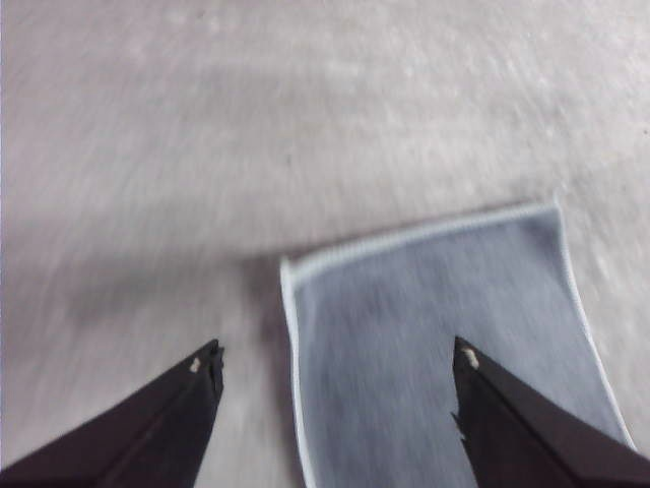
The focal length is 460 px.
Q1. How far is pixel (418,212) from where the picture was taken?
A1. 0.296 m

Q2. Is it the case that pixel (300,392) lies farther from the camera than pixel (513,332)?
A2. no

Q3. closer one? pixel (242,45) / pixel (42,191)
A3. pixel (42,191)

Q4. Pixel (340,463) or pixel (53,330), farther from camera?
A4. pixel (340,463)

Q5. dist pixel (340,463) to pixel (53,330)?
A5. 0.137 m

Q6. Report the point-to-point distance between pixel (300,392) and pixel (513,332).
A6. 0.161 m

